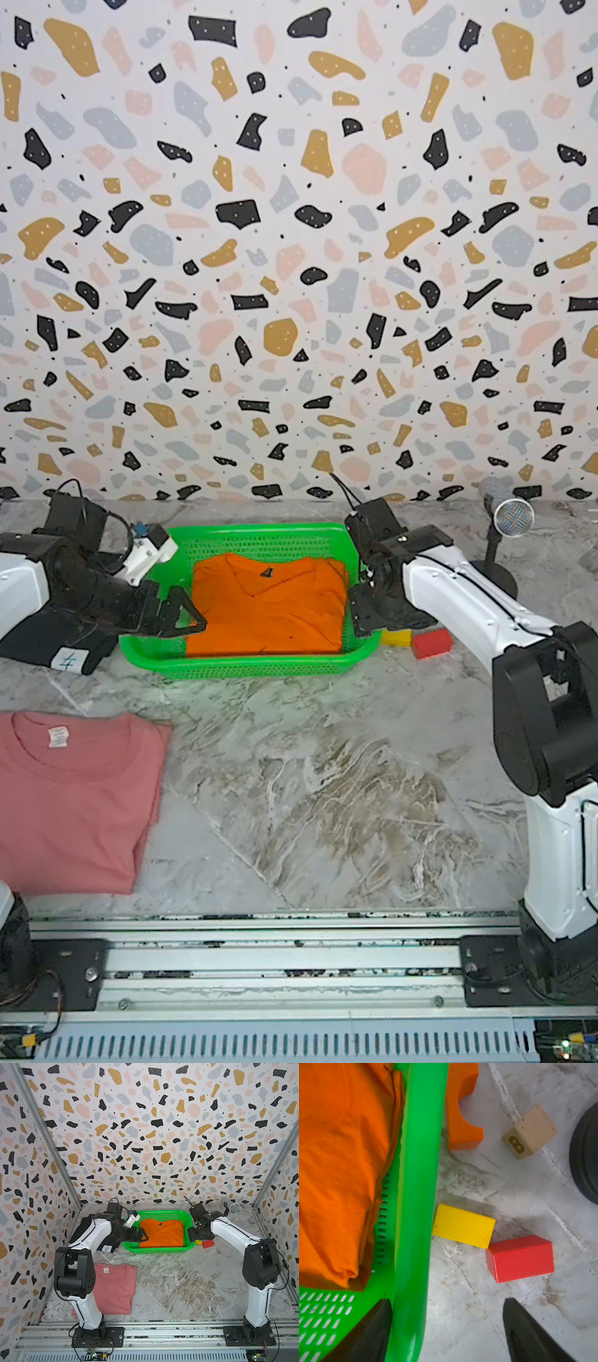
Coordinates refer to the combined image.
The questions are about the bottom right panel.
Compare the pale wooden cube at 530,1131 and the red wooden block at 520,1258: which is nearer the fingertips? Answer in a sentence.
Measured against the pale wooden cube at 530,1131 and the red wooden block at 520,1258, the gripper tips sit closer to the red wooden block.
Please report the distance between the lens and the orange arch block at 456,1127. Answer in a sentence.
The orange arch block at 456,1127 sits 14.2 cm from the camera.
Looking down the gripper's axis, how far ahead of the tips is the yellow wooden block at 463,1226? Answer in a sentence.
Moving straight along its axis, the tool tip reaches the level of the yellow wooden block at 463,1226 after 7.9 cm.
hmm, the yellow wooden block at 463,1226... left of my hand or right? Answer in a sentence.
To line up with the yellow wooden block at 463,1226, the gripper must shift right.
